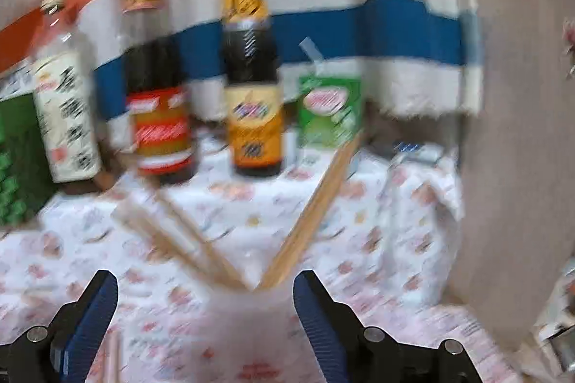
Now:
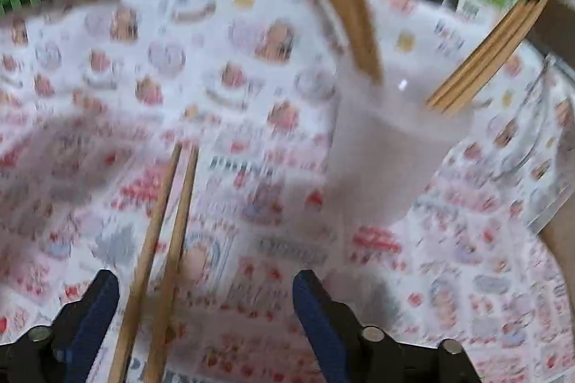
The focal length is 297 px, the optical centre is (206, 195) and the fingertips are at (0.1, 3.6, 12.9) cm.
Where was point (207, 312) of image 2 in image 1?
out of view
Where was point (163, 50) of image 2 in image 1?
[81, 263]
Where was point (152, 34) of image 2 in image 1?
[71, 253]
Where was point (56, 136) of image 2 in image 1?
[15, 327]
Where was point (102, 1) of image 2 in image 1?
[32, 229]
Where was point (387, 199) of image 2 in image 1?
[260, 342]
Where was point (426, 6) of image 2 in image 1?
[263, 185]
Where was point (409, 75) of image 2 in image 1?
[262, 244]
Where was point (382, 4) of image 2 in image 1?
[228, 200]
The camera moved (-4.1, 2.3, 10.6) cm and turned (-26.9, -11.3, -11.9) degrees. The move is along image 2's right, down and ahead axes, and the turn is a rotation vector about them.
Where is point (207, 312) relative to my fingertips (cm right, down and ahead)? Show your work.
Match in image 1: out of view, so can't triangulate
Estimated depth ≈ 15.9 cm
Right of the camera ≈ 0.0 cm
Down from the camera ≈ 6.6 cm
Offset = (right, down, depth) - fingertips = (0.0, 6.6, 15.9) - (0.1, 3.6, 12.9) = (-0.1, 3.0, 3.0) cm
Would closing now pinch that exact spot? no
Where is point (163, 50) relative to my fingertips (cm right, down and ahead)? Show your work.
Match in image 1: (81, 263)
Lens distortion: too large to triangulate
Estimated depth ≈ 23.9 cm
Right of the camera ≈ -3.8 cm
Down from the camera ≈ -12.9 cm
Offset = (right, down, depth) - fingertips = (-3.8, -12.9, 23.9) - (0.1, 3.6, 12.9) = (-3.9, -16.5, 11.0) cm
Would closing now pinch that exact spot? no
